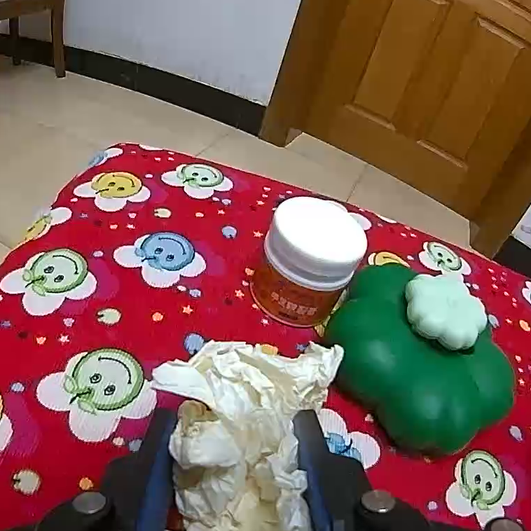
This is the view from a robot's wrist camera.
Scanning the photo from top to bottom, do you reach the white-capped jar before the tissue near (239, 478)?
yes
Which of the tissue or the white-capped jar could the wrist camera touch with a shorter straight move?
the tissue
Suppose a cable pulls the white-capped jar and the tissue toward the lens at the same speed. Does the white-capped jar arrive first?
no
